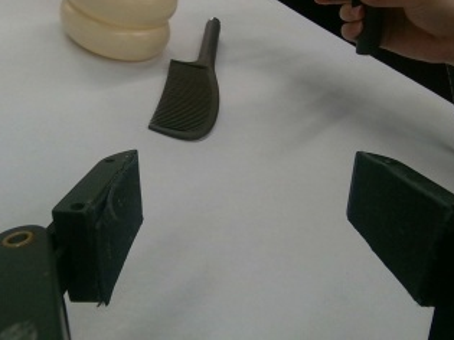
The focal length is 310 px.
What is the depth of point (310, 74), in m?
0.41
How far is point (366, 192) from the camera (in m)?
0.10
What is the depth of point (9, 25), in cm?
27.9
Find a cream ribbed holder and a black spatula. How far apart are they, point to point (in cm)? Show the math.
Cream ribbed holder: pixel (117, 23), depth ≈ 26.5 cm
Black spatula: pixel (185, 117), depth ≈ 25.9 cm
Difference across the image ≈ 10.0 cm
Depth difference = 26.5 − 25.9 = 0.6 cm
Distance = √(difference across the image² + depth difference²) = √(10.0² + 0.6²) = 10.0 cm
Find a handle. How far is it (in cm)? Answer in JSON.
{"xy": [208, 52], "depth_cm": 33.3}
